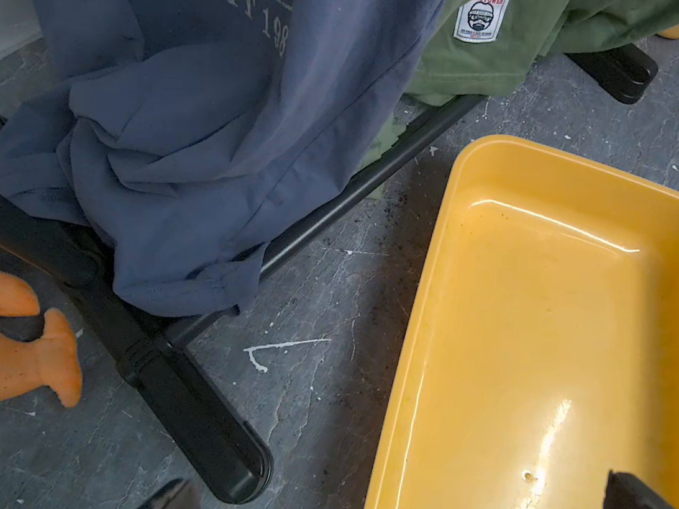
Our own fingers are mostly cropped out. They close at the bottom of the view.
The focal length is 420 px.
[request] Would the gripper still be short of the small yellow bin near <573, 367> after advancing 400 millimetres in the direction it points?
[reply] No
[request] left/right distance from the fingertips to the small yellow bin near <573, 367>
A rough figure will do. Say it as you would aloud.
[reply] One hundred fifty millimetres to the right
